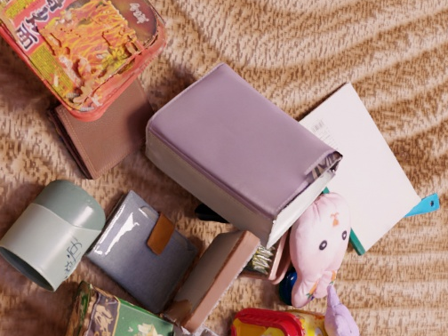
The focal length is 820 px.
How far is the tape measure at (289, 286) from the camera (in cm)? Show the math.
Opposite edges: (289, 268), (311, 300)
Actual span: about 5.6 cm
Span in pixels = sqrt((311 - 289)^2 + (300 - 268)^2) = 39 px
Distance = focal length * actual span / span in pixels = 820 * 5.6 / 39 = 117.7 cm
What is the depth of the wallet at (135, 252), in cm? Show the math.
Opposite edges: (107, 222), (182, 282)
Actual span: about 11.9 cm
Span in pixels = sqrt((182 - 107)^2 + (282 - 222)^2) = 96 px
Distance = focal length * actual span / span in pixels = 820 * 11.9 / 96 = 101.6 cm
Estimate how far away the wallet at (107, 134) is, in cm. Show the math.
Opposite edges: (66, 146), (152, 107)
Actual span: about 11.2 cm
Span in pixels = sqrt((152 - 66)^2 + (146 - 107)^2) = 94 px
Distance = focal length * actual span / span in pixels = 820 * 11.2 / 94 = 97.7 cm
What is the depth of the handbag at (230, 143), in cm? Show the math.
Opposite edges: (170, 99), (308, 207)
Actual span: about 20.9 cm
Span in pixels = sqrt((308 - 170)^2 + (207 - 99)^2) = 175 px
Distance = focal length * actual span / span in pixels = 820 * 20.9 / 175 = 97.9 cm
